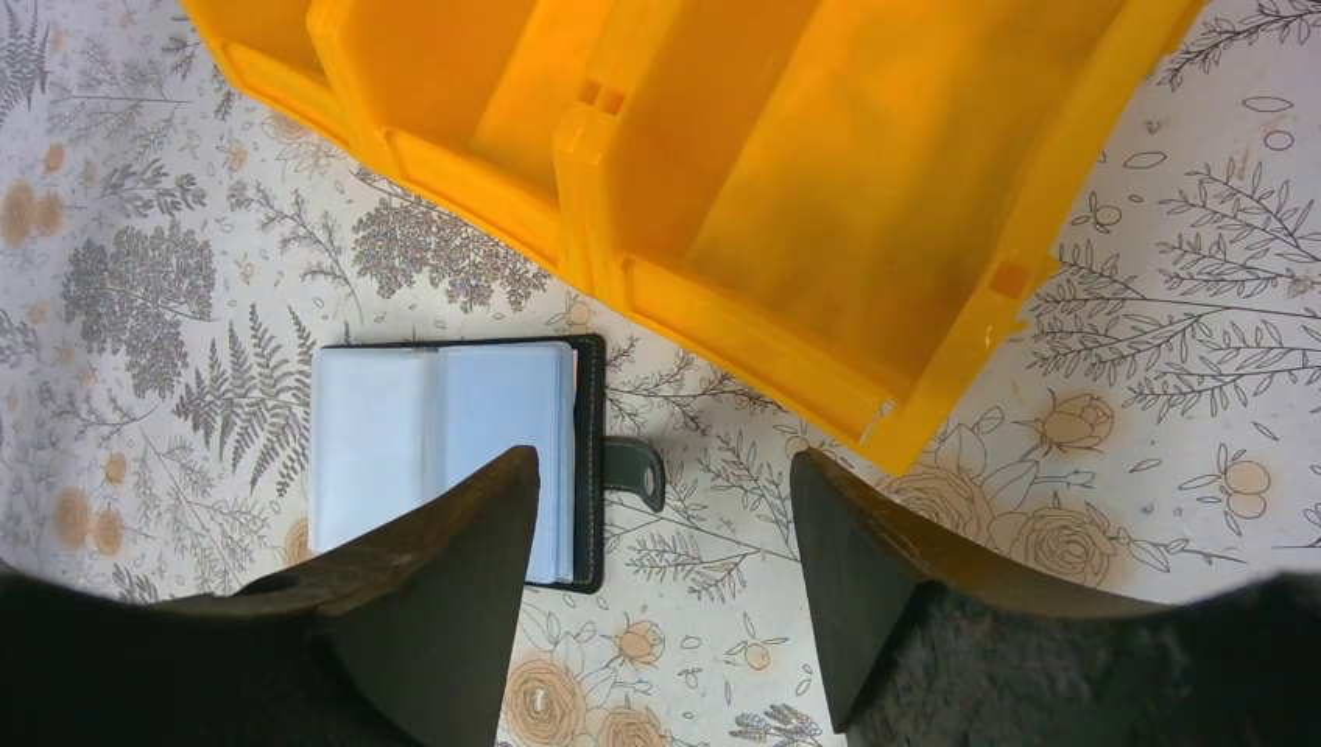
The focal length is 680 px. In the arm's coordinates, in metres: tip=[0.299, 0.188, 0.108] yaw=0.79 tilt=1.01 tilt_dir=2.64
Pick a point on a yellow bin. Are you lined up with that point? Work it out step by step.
Yellow bin: at (785, 170)
Where the gripper would land, going straight down: (784, 450)
Error right in the image ≈ 0.003 m
Error up in the image ≈ 0.103 m
Image right, in the arm's axes = (cos(yaw), sin(yaw)) = (cos(0.79), sin(0.79)) = (0.704, 0.710)
Image up, in the arm's axes = (-sin(yaw), cos(yaw)) = (-0.710, 0.704)
Move = error right * image right + error up * image up = 0.003 * (0.704, 0.710) + 0.103 * (-0.710, 0.704) = (-0.071, 0.075) m
Goal = tip + move = (0.299, 0.188) + (-0.071, 0.075) = (0.228, 0.263) m
Length of the move = sqrt((-0.071)^2 + 0.075^2) = 0.103 m
Lined up (within 0.02 m)? 0.103 >= 0.02, so no
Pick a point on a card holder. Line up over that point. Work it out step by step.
Card holder: at (617, 462)
Where the gripper would land, going straight down: (784, 450)
Error right in the image ≈ -0.068 m
Error up in the image ≈ -0.005 m
Image right, in the arm's axes = (cos(yaw), sin(yaw)) = (cos(0.79), sin(0.79)) = (0.704, 0.710)
Image up, in the arm's axes = (-sin(yaw), cos(yaw)) = (-0.710, 0.704)
Move = error right * image right + error up * image up = -0.068 * (0.704, 0.710) + (-0.005) * (-0.710, 0.704) = (-0.044, -0.052) m
Goal = tip + move = (0.299, 0.188) + (-0.044, -0.052) = (0.255, 0.136) m
Length of the move = sqrt((-0.044)^2 + (-0.052)^2) = 0.068 m
Lined up already (within 0.02 m)? 0.068 >= 0.02, so no
